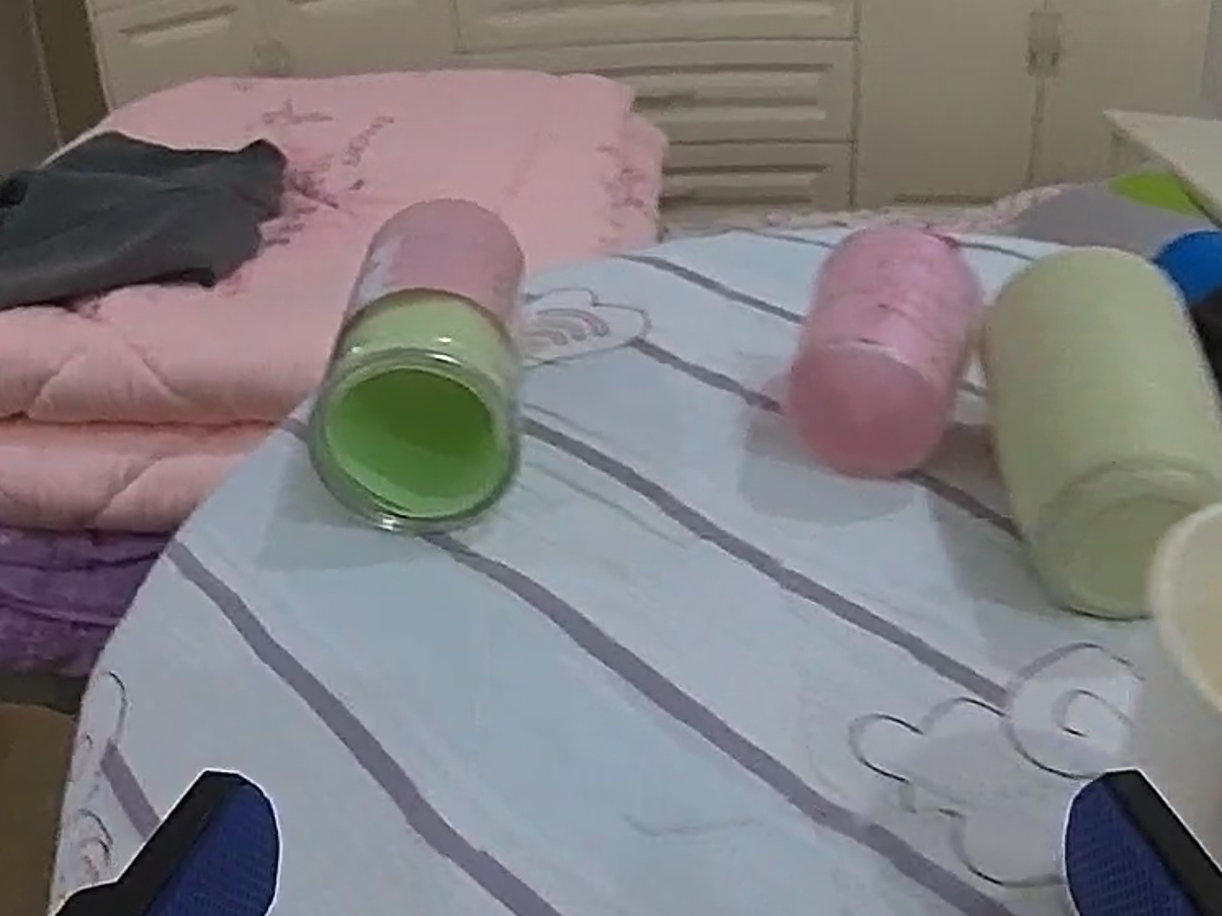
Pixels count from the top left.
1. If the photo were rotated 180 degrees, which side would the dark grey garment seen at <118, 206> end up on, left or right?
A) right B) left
A
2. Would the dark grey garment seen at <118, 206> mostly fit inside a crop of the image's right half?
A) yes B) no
B
